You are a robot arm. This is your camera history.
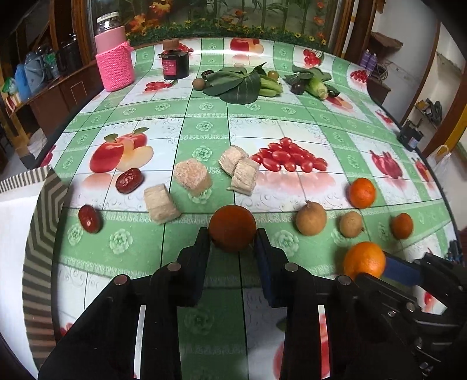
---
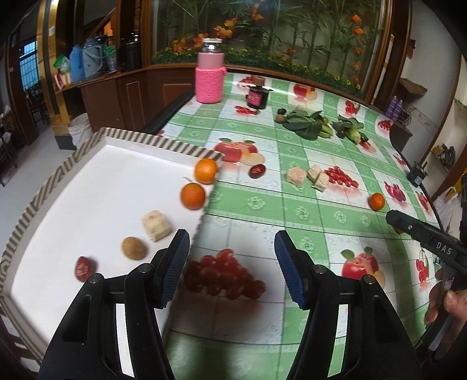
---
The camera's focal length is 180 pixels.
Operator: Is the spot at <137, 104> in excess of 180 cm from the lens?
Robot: no
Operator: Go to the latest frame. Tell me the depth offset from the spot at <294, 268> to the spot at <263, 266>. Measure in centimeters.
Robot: 10.2 cm
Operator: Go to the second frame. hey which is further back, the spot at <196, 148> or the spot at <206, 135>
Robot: the spot at <206, 135>
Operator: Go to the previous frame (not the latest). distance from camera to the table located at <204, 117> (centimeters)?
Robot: 22.5 cm
